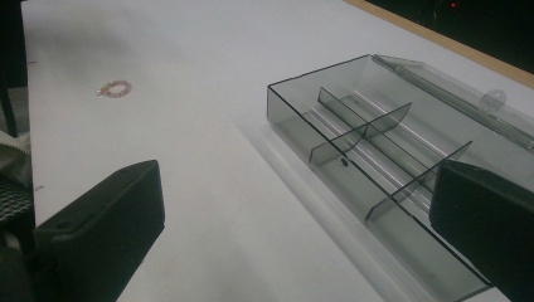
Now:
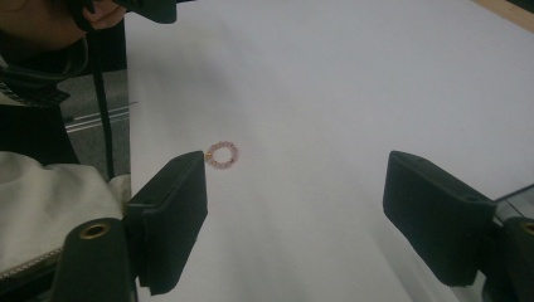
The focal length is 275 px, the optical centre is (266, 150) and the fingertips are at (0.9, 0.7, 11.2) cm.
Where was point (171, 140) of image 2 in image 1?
[71, 83]
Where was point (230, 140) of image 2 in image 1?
[124, 79]
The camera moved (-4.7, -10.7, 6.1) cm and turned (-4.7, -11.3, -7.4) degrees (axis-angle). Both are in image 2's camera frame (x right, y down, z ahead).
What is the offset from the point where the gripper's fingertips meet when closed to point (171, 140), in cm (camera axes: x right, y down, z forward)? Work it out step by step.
Match in image 1: (71, 83)
Lens distortion: small
Without the rotation = (71, 83) rotated by (4.7, 11.3, 7.4) degrees = (150, 48)
Disparity in y = 48 − 140 = -92 px
Pixels from centre = 48 − 150 = -102 px
Depth = (focal length × move down − pixels from centre × move ahead) / disparity = (275 × (-10.7) − (-102) × 6.1) / (-92) = (-2942.5 − (-622.2)) / (-92) = -2320.3 / (-92) = 25.2 cm
Right of the camera = (x − centre x) × depth / focal length = (171 − 266) × 25.2 / 275 = -8.7 cm
Down from the camera = (y − centre y) × depth / focal length = (140 − 150) × 25.2 / 275 = -0.9 cm
Offset = (right, down, depth) − fingertips = (-8.7, -0.9, 25.2) − (0.9, 0.7, 11.2) = (-9.6, -1.6, 14.0) cm
Would closing now pinch that exact spot? no
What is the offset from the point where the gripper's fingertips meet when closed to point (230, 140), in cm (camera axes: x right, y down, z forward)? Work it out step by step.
Match in image 1: (124, 79)
Lens distortion: small
Without the rotation = (124, 79) rotated by (4.7, 11.3, 7.4) degrees = (195, 47)
Disparity in y = 47 − 140 = -93 px
Pixels from centre = 47 − 150 = -103 px
Depth = (focal length × move down − pixels from centre × move ahead) / disparity = (275 × (-10.7) − (-103) × 6.1) / (-93) = (-2942.5 − (-628.3)) / (-93) = -2314.2 / (-93) = 24.9 cm
Right of the camera = (x − centre x) × depth / focal length = (230 − 266) × 24.9 / 275 = -3.3 cm
Down from the camera = (y − centre y) × depth / focal length = (140 − 150) × 24.9 / 275 = -0.9 cm
Offset = (right, down, depth) − fingertips = (-3.3, -0.9, 24.9) − (0.9, 0.7, 11.2) = (-4.2, -1.6, 13.7) cm
Would closing now pinch that exact spot? no
